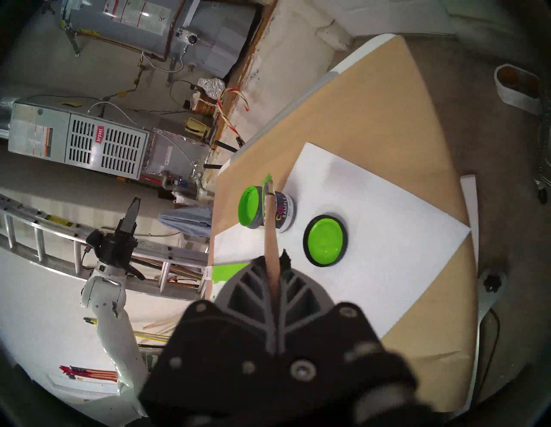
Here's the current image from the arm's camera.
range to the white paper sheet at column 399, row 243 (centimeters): 21
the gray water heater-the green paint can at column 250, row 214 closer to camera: green paint can
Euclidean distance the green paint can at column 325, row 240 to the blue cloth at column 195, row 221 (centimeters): 129
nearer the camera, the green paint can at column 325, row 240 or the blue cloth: green paint can
